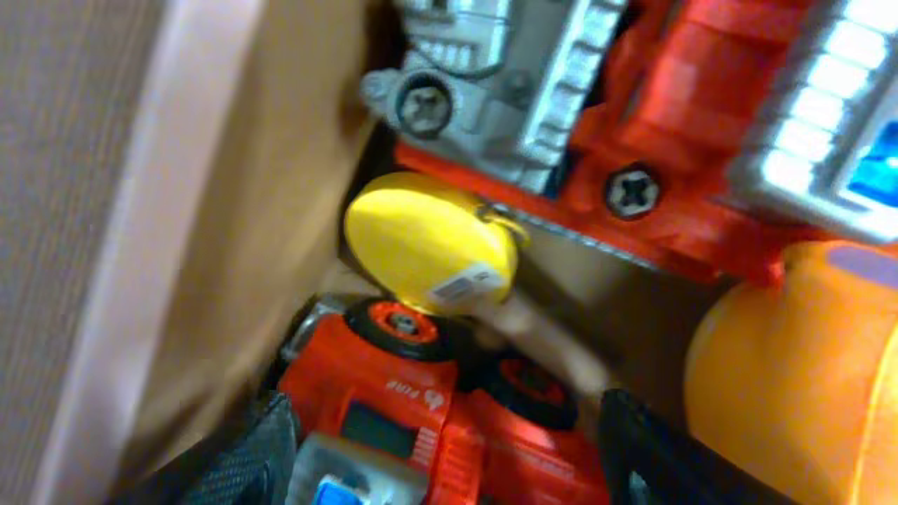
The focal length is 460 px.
- Tell me whether the hand should shift up or down, as the wrist camera sees it, to point at the yellow disc at (435, 250).
- Up, in the image.
- What distance along the pointing axis separates the jaws from the yellow disc at (435, 250) in m? A rough figure will do.
- About 0.04 m, forward only.
